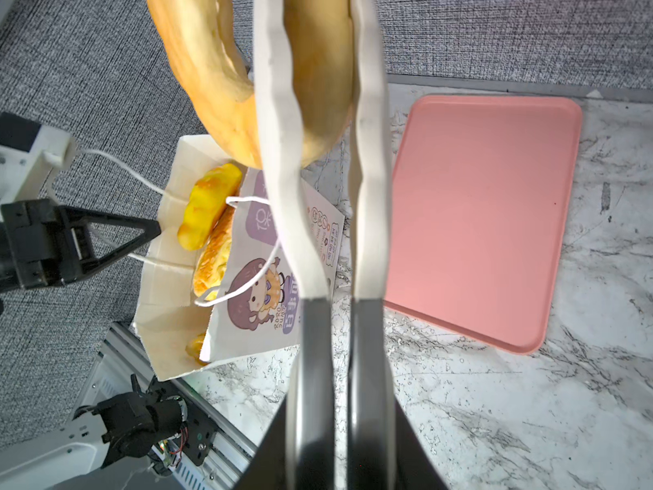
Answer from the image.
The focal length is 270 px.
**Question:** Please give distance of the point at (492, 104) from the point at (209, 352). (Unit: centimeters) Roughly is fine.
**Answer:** About 55 cm.

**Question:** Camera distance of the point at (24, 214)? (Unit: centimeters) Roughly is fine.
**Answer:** The camera is 23 cm from the point at (24, 214).

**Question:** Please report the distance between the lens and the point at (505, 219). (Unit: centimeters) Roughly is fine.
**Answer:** 41 cm, roughly.

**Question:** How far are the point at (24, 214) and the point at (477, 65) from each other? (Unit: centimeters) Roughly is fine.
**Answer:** I get 64 cm.

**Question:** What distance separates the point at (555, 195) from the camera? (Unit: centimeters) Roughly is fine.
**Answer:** Close to 39 cm.

